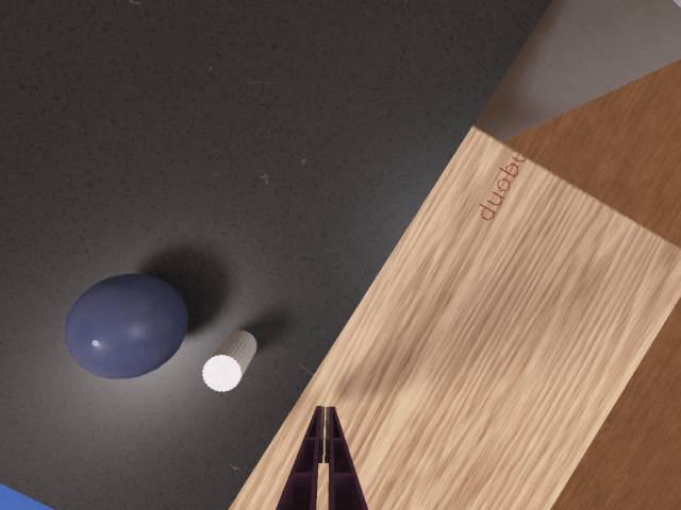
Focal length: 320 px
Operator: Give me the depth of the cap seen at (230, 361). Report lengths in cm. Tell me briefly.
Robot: The camera is separated from the cap seen at (230, 361) by 13.5 centimetres.
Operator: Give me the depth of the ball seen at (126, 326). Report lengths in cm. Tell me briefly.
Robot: The camera is separated from the ball seen at (126, 326) by 12.1 centimetres.
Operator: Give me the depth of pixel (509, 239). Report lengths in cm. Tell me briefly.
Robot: The camera is separated from pixel (509, 239) by 17.0 centimetres.
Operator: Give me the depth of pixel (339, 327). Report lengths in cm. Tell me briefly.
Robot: The camera is separated from pixel (339, 327) by 16.8 centimetres.
